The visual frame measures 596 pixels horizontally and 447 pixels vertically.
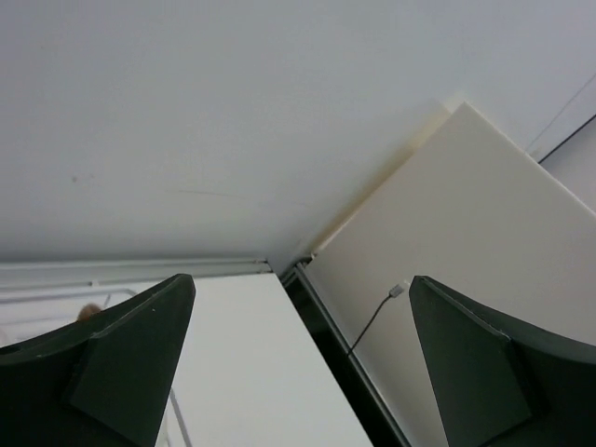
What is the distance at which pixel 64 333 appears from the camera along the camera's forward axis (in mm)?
84

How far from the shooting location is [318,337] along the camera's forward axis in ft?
3.379

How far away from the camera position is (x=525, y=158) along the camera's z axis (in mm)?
709

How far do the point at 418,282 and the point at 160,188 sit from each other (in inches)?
20.86

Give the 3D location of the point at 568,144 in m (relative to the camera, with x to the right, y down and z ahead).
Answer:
(0.896, -0.283, 1.231)

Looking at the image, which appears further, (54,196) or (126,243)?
(126,243)

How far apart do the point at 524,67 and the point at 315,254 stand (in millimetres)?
719

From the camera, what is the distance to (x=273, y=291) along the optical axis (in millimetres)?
802

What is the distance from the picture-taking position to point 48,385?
6.6 cm

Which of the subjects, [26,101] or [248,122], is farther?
[248,122]

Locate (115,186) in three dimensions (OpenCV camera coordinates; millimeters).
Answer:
(-279, -61, 535)

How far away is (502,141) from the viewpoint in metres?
0.737

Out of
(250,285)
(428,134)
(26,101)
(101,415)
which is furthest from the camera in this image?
(428,134)

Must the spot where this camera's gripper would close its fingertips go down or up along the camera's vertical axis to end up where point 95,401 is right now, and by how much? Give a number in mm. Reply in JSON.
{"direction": "down", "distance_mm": 17}

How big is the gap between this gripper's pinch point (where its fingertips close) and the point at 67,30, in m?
0.380

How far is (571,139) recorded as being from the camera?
122.6cm

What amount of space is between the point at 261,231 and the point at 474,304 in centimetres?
76.2

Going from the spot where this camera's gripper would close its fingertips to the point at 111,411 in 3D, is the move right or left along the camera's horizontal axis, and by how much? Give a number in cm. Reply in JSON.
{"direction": "left", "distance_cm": 4.4}

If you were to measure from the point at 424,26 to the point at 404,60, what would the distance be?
6.2cm

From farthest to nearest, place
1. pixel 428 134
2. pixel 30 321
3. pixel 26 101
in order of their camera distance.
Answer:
pixel 428 134 > pixel 30 321 > pixel 26 101

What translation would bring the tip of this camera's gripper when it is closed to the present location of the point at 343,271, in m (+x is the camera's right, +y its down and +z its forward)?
(0.107, 0.096, 0.846)

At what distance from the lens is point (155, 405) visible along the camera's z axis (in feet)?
0.365

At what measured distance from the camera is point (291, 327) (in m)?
0.760

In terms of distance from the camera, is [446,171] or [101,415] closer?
[101,415]

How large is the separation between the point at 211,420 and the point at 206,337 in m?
0.134

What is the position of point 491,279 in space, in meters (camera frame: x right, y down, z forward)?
(0.382, 0.106, 0.746)

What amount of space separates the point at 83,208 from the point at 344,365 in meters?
0.721
